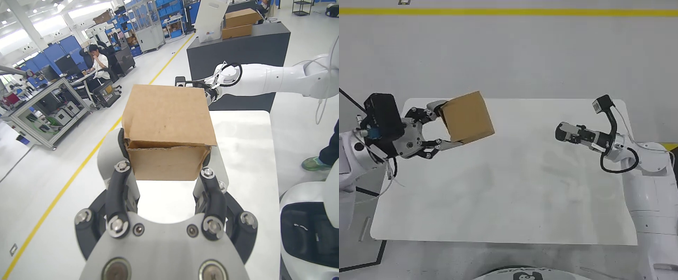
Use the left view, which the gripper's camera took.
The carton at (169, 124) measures 2.8 inches across.
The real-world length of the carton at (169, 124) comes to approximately 3.9 inches.
